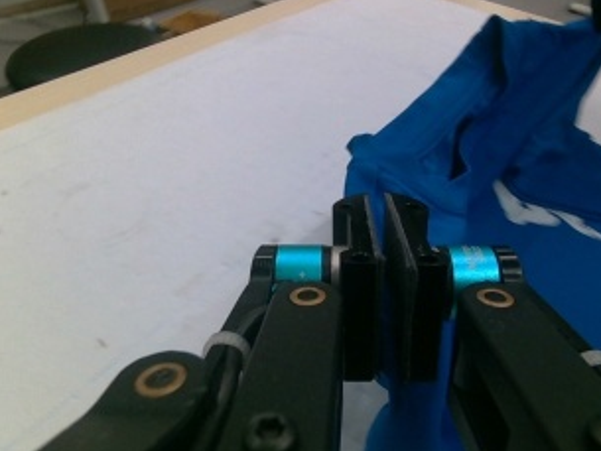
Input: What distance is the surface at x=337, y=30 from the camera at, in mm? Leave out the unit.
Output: 436
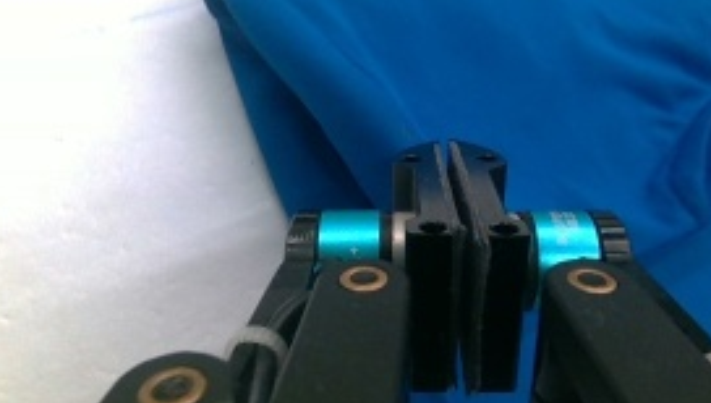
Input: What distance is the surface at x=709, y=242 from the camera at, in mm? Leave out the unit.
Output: 166
